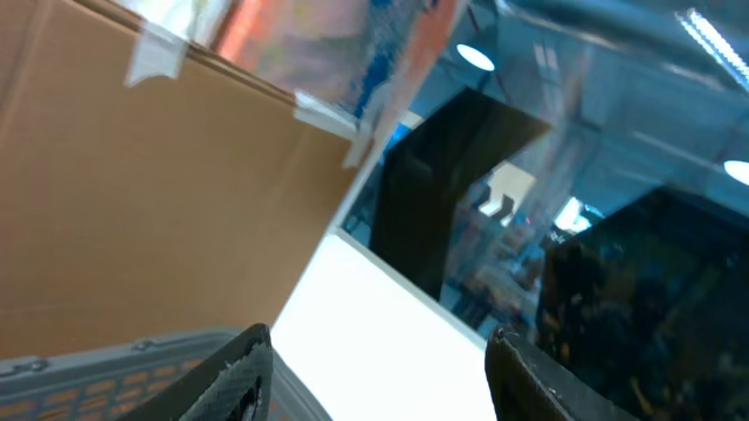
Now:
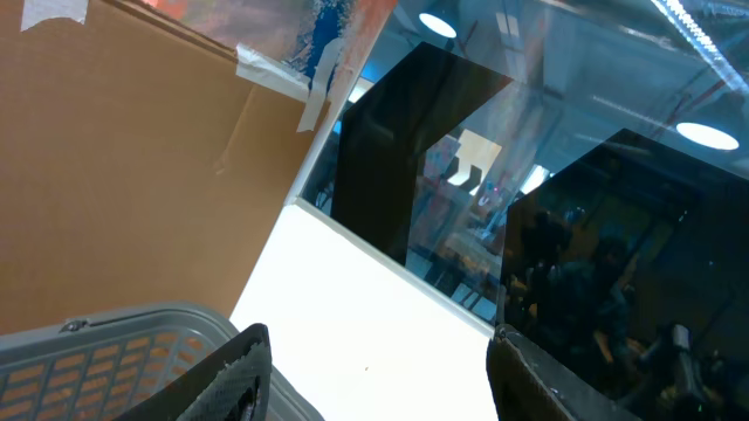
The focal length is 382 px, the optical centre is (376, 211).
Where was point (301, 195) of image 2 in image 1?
[341, 226]
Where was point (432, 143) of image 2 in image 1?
[470, 181]
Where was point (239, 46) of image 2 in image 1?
[298, 92]
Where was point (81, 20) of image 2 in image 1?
[173, 76]
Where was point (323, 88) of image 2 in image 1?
[370, 127]
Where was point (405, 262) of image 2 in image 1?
[439, 295]
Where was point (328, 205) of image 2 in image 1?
[366, 236]
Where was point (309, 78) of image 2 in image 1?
[358, 119]
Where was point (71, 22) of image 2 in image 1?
[166, 78]
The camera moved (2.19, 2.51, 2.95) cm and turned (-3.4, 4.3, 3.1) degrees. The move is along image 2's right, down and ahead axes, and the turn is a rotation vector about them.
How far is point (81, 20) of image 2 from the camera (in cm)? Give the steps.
Same point in image 1: (173, 76)
Lens distortion: small
With the camera's turn undone = (173, 76) rotated by (3.4, -4.3, -3.1) degrees = (121, 56)
Disparity in x = 121 - 81 = 40 px
Pixels from centre = 121 - 376 = -255 px
Depth = (focal length · move right - pixels from centre · move ahead) / disparity = (382 · 2.19 - (-255) · 2.95) / 40 = (836.58 - (-752.25)) / 40 = 1588.83 / 40 = 39.7 cm
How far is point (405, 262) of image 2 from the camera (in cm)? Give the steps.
Same point in image 1: (439, 295)
Lens distortion: small
With the camera's turn undone = (439, 295) rotated by (3.4, -4.3, -3.1) degrees = (413, 268)
Disparity in x = 413 - 405 = 8 px, too small to triangulate
Depth by eye ≈ 80.3 cm
